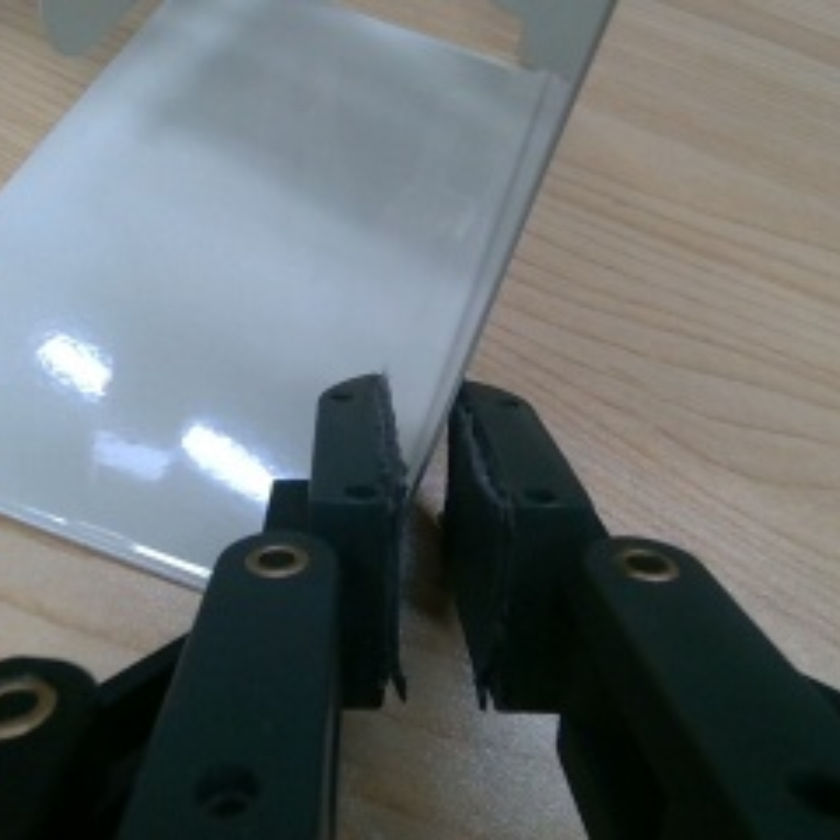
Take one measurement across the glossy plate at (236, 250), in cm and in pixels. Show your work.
True size ≈ 9.0 cm
Edges: (38, 152), (476, 329)
Size in the image = sqrt((476 - 38)^2 + (329 - 152)^2) = 472 px
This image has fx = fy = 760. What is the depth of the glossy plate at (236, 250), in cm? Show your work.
Distance from the camera = focal length * true size / size in the image = 760 * 9.0 / 472 = 14.5 cm
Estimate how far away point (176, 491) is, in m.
0.11
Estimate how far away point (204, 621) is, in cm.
6.3
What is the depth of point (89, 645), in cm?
10.0
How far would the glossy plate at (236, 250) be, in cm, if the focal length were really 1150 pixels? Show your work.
Distance from the camera = focal length * true size / size in the image = 1150 * 9.0 / 472 = 21.9 cm
